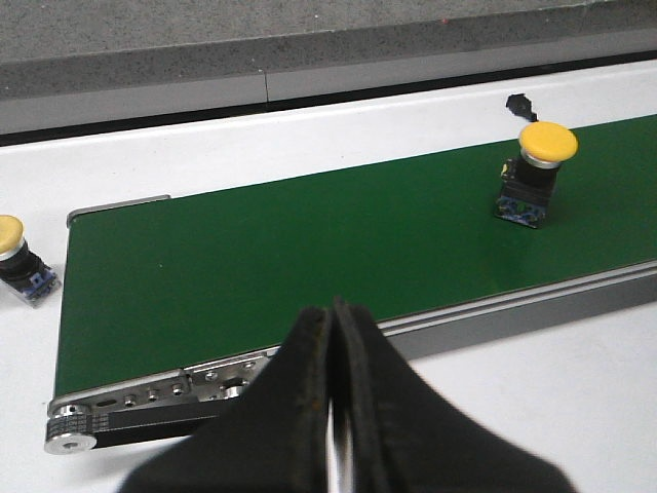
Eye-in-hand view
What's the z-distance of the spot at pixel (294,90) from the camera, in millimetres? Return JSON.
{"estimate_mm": 587}
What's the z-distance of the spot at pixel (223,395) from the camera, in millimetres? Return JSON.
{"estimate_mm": 336}
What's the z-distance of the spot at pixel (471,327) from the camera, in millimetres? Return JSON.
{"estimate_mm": 378}
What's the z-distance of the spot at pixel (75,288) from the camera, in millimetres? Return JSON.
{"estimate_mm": 355}
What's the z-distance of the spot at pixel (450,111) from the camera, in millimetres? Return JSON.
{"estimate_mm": 601}
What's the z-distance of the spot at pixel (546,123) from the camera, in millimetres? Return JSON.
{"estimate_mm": 362}
